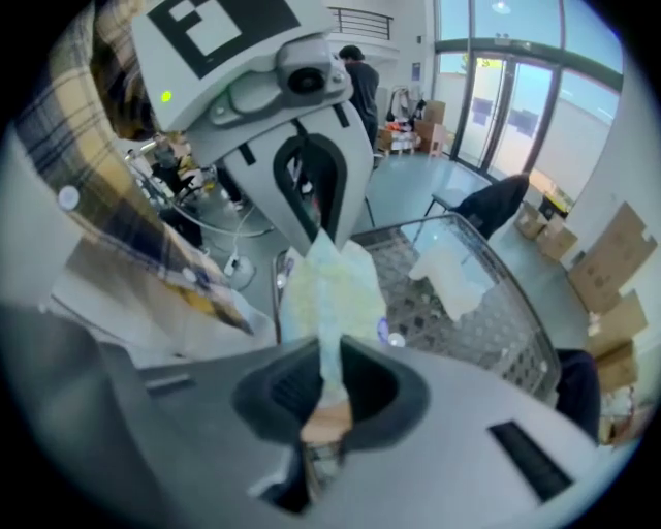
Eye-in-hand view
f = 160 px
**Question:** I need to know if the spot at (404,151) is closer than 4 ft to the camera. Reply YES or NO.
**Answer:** NO

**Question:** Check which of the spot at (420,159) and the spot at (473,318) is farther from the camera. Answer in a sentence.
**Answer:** Out of the spot at (420,159) and the spot at (473,318), the one further from the camera is the spot at (420,159).

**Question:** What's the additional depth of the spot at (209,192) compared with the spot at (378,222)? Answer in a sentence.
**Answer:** Seen from the camera, the spot at (209,192) lies further off than the spot at (378,222) by about 2.4 ft.

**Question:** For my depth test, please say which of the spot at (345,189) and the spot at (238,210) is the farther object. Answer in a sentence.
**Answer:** In terms of distance to the camera, between the spot at (345,189) and the spot at (238,210) the larger belongs to the spot at (238,210).

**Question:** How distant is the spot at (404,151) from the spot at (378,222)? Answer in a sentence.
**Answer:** The spot at (378,222) and the spot at (404,151) sit about 8.5 ft from each other.

